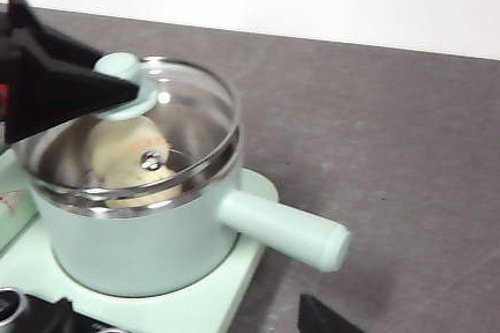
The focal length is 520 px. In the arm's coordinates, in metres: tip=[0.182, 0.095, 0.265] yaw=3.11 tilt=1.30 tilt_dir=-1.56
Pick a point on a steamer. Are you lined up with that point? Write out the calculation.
Steamer: pixel (133, 242)
Going straight down, the gripper lands: below the picture
Error right in the picture ~ -0.048 m
Error up in the picture ~ 0.164 m
Picture right, in the arm's axes = (cos(yaw), sin(yaw)) = (cos(3.11), sin(3.11)) = (-1.000, 0.032)
Picture up, in the arm's axes = (-sin(yaw), cos(yaw)) = (-0.032, -1.000)
Move = error right * picture right + error up * picture up = -0.048 * (-1.000, 0.032) + 0.164 * (-0.032, -1.000) = (0.043, -0.166) m
Goal = tip + move = (0.182, 0.095) + (0.043, -0.166) = (0.225, -0.071) m
Length of the move = sqrt(0.043**2 + (-0.166)**2) = 0.171 m
Lined up (within 0.02 m)? 0.171 >= 0.02, so no
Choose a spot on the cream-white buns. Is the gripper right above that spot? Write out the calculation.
Cream-white buns: pixel (131, 154)
Going straight down, the gripper lands: below the picture
Error right in the picture ~ -0.047 m
Error up in the picture ~ 0.209 m
Picture right, in the arm's axes = (cos(yaw), sin(yaw)) = (cos(3.11), sin(3.11)) = (-1.000, 0.032)
Picture up, in the arm's axes = (-sin(yaw), cos(yaw)) = (-0.032, -1.000)
Move = error right * picture right + error up * picture up = -0.047 * (-1.000, 0.032) + 0.209 * (-0.032, -1.000) = (0.040, -0.211) m
Goal = tip + move = (0.182, 0.095) + (0.040, -0.211) = (0.222, -0.116) m
Length of the move = sqrt(0.040**2 + (-0.211)**2) = 0.215 m
Lined up (within 0.02 m)? 0.215 >= 0.02, so no
